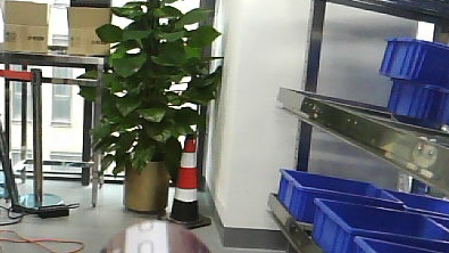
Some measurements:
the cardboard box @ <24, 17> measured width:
0.24 meters.
